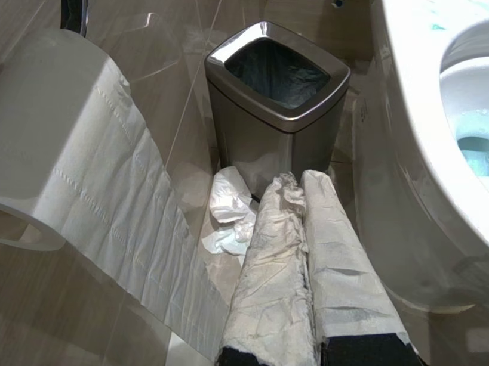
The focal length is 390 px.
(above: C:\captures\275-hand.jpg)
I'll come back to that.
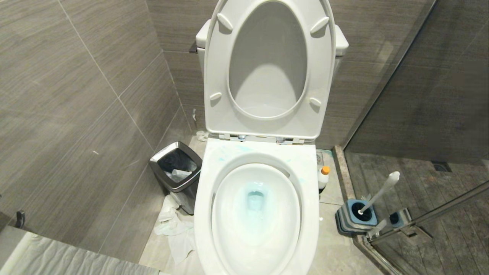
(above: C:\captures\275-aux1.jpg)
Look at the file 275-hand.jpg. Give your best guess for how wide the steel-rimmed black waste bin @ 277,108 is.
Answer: About 0.247 m, judging by the image.
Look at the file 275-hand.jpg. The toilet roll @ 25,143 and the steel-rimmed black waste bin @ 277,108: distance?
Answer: Around 0.477 m, point to point.
